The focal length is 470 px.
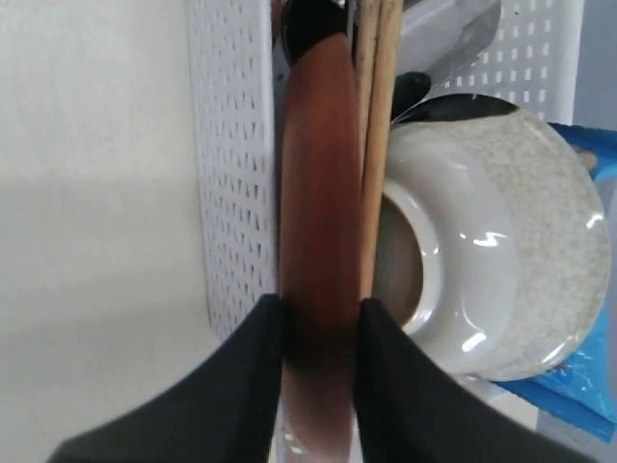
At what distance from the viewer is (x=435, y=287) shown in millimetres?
144

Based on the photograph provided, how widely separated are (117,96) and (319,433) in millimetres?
155

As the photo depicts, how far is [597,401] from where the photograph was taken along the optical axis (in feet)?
0.55

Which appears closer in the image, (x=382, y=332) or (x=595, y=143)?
(x=382, y=332)

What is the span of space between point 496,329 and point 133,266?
0.15m

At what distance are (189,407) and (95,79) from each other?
0.16 metres

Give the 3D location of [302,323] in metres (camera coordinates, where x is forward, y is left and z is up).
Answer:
(0.103, 0.001, -0.024)

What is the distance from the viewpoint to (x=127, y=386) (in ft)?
0.73

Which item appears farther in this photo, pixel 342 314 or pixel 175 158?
pixel 175 158

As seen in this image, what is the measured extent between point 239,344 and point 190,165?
0.465 feet

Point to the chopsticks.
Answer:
(377, 145)

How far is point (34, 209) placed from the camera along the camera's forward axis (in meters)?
0.19

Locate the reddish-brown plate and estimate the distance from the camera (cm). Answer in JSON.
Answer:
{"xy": [317, 174], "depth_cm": 9.9}

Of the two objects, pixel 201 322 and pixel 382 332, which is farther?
pixel 201 322

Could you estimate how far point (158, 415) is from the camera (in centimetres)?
6.5

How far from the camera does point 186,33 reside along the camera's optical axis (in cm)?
20.6

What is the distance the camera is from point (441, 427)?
6.4cm

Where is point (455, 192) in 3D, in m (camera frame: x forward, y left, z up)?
(0.139, -0.043, 0.006)

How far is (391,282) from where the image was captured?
15.1 centimetres
